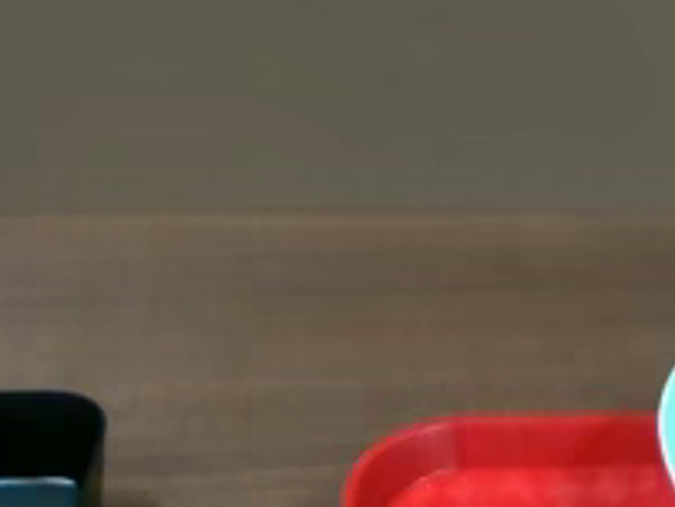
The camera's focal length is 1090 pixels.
Give me the direct distance from the spot at column 122, row 280 to the spot at column 226, row 62. Measure in centimeters.
Answer:
12.9cm
Compared with the spot at column 226, row 62, is the spot at column 88, row 347 closer to the camera? Reply YES or NO.
Answer:
YES
Tell me if the spot at column 639, row 438 is farther away than the spot at column 122, row 280. Reply YES or NO.
Answer:
NO
